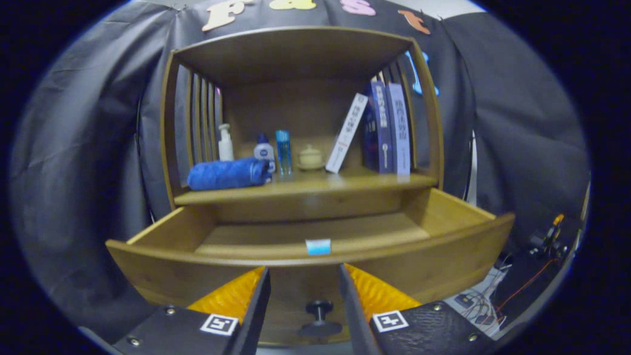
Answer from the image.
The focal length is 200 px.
Q1. What's the length of the vector from the drawer at (427, 258) to the spot at pixel (291, 298)? In centimetres, please. No need to be exact.
A1. approximately 13 cm

Q2. distance from camera to the spot at pixel (148, 219)? In centimetres, please. No need to be exact.
A2. approximately 56 cm

Q3. closer one? the drawer at (427, 258) / the spot at pixel (155, 169)
A3. the drawer at (427, 258)

Q4. Estimate depth: the spot at pixel (303, 164). In centimetres, please. No need to be exact.
A4. approximately 57 cm

